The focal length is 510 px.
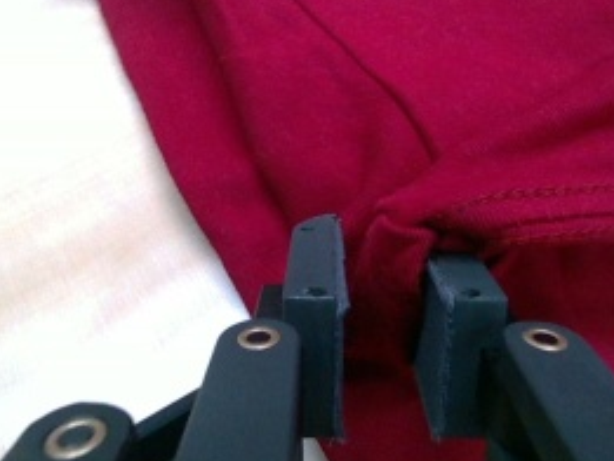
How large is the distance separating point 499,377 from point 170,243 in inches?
4.23

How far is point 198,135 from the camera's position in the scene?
0.162m

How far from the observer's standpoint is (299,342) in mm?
70

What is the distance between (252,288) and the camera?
0.448 feet

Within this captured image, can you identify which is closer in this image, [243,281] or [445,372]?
[445,372]

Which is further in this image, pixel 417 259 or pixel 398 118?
pixel 398 118

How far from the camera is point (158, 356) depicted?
140mm

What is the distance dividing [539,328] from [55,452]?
2.47 inches

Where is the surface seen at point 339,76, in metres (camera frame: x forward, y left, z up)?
(0.161, -0.011, 0.049)

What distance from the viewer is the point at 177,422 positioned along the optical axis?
2.61 inches

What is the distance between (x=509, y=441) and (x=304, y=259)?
0.135 ft

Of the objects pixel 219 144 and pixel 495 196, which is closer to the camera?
pixel 495 196

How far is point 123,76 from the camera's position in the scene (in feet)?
0.607

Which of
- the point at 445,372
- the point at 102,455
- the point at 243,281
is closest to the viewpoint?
the point at 102,455

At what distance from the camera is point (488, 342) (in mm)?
75

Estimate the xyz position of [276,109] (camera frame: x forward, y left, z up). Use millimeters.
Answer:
(154, 9, 36)

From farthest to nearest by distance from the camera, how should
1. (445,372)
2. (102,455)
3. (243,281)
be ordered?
(243,281) → (445,372) → (102,455)

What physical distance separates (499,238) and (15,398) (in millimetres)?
127

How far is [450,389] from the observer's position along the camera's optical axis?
0.076m

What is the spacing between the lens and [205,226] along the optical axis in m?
0.151

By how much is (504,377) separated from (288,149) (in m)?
0.095

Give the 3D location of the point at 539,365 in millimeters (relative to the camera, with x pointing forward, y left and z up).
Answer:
(63, -30, -17)

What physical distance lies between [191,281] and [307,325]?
2.92 inches
